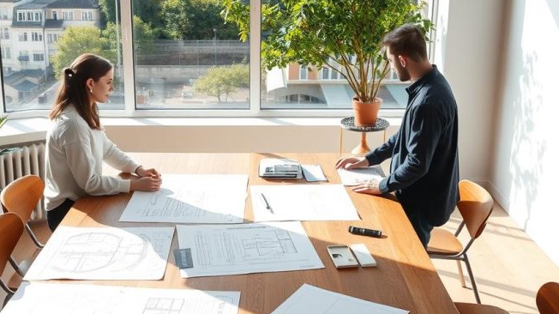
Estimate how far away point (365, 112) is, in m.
4.477
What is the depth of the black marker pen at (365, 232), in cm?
261.1
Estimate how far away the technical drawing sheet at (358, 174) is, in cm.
328.3
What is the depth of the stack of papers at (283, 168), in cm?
329.1
